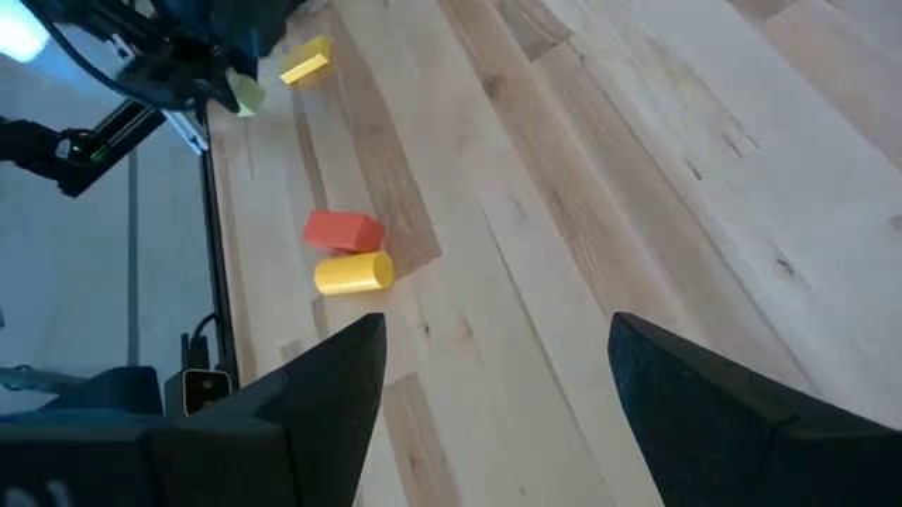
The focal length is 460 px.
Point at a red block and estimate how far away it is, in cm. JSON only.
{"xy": [346, 233], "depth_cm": 37.4}
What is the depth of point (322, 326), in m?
0.40
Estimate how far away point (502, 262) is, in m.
0.34
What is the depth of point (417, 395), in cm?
33.7
